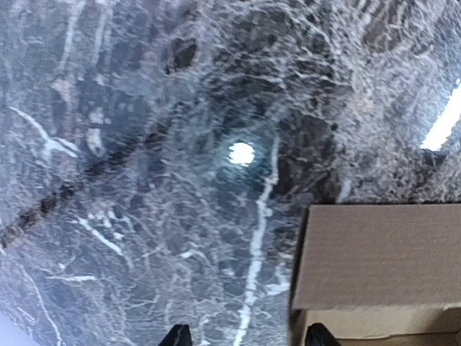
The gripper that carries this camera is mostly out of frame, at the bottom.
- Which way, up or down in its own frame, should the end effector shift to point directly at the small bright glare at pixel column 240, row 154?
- up
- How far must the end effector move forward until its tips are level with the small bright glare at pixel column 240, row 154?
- 0.061 metres
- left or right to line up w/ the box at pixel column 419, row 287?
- right
